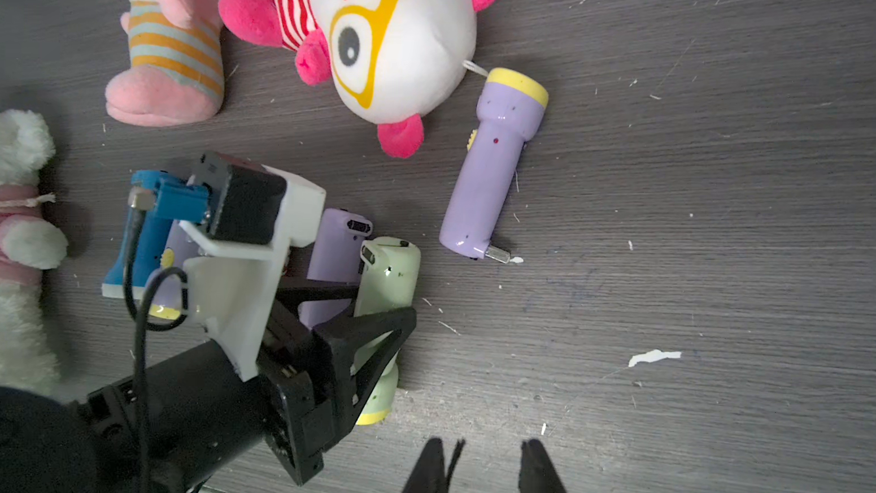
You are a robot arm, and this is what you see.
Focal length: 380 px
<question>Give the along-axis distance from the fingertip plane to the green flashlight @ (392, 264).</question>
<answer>About 15.6 cm, forward only.</answer>
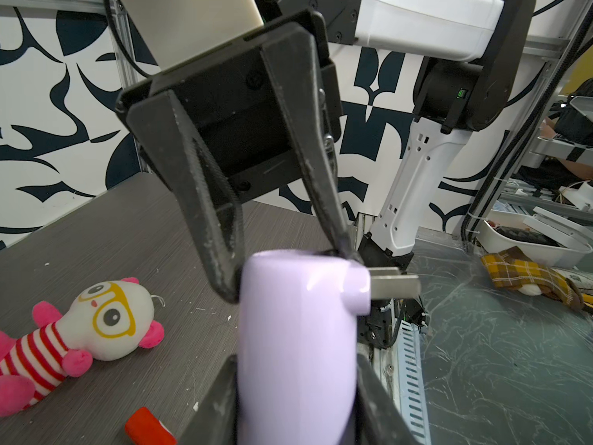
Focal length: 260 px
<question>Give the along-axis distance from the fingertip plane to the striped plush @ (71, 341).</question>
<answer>About 18.1 cm, forward only.</answer>
